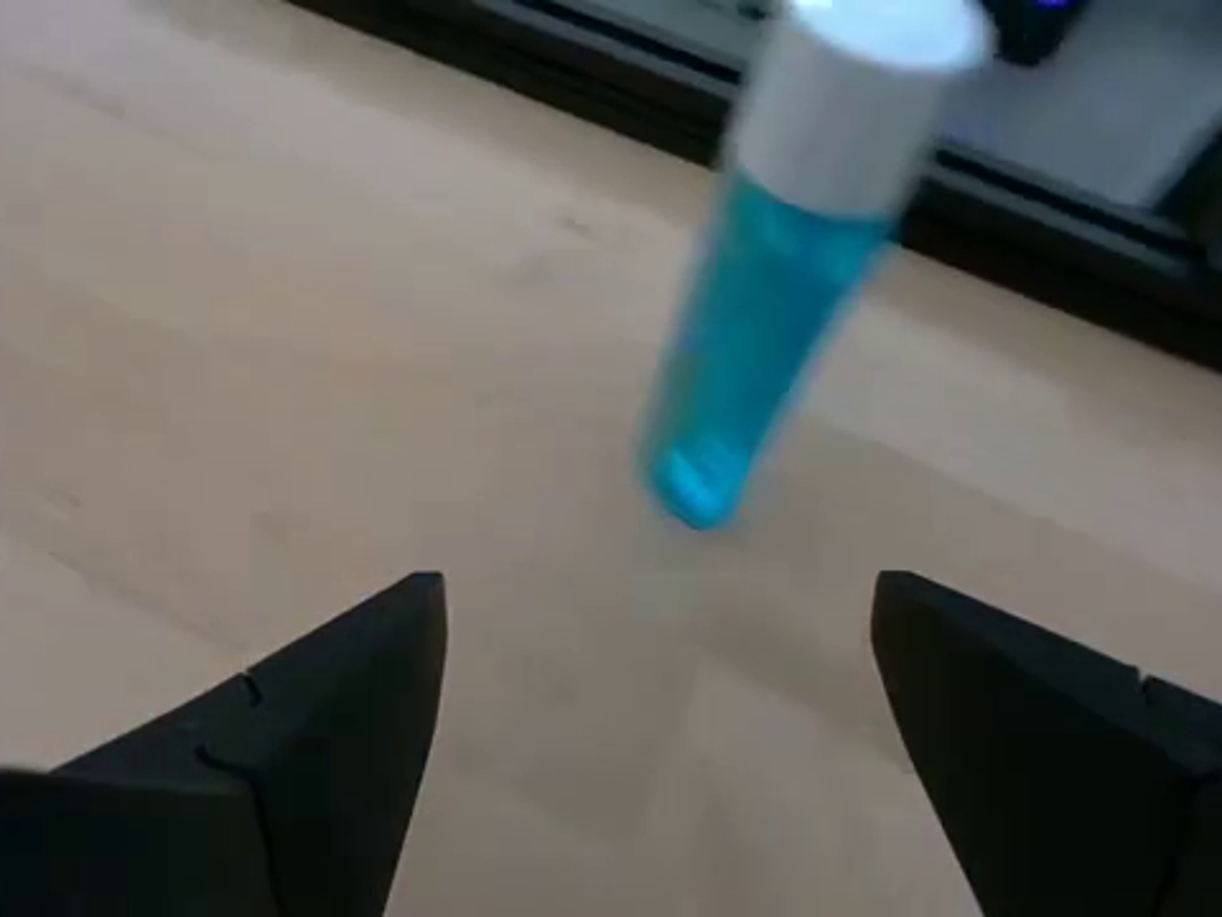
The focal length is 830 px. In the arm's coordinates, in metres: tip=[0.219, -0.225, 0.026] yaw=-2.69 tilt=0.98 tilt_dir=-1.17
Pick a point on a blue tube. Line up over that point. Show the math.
Blue tube: pixel (787, 258)
Going straight down, the gripper lands at: (628, 697)
Error right in the picture ≈ 0.015 m
Error up in the picture ≈ 0.035 m
Picture right, in the arm's axes = (cos(yaw), sin(yaw)) = (cos(-2.69), sin(-2.69)) = (-0.900, -0.436)
Picture up, in the arm's axes = (-sin(yaw), cos(yaw)) = (0.436, -0.900)
Move = error right × picture right + error up × picture up = 0.015 × (-0.900, -0.436) + 0.035 × (0.436, -0.900) = (0.002, -0.038) m
New position = tip + move = (0.219, -0.225) + (0.002, -0.038) = (0.221, -0.263) m
Length of the move = √(0.002² + (-0.038)²) = 0.038 m
Lined up before the move (within 0.02 m)? 0.038 ≥ 0.02, so no
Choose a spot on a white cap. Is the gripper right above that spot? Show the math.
White cap: pixel (861, 59)
Going straight down, the gripper lands at: (628, 697)
Error right in the picture ≈ 0.015 m
Error up in the picture ≈ 0.036 m
Picture right, in the arm's axes = (cos(yaw), sin(yaw)) = (cos(-2.69), sin(-2.69)) = (-0.900, -0.436)
Picture up, in the arm's axes = (-sin(yaw), cos(yaw)) = (0.436, -0.900)
Move = error right × picture right + error up × picture up = 0.015 × (-0.900, -0.436) + 0.036 × (0.436, -0.900) = (0.002, -0.039) m
New position = tip + move = (0.219, -0.225) + (0.002, -0.039) = (0.221, -0.264) m
Length of the move = √(0.002² + (-0.039)²) = 0.039 m
Lined up (within 0.02 m)? 0.039 ≥ 0.02, so no
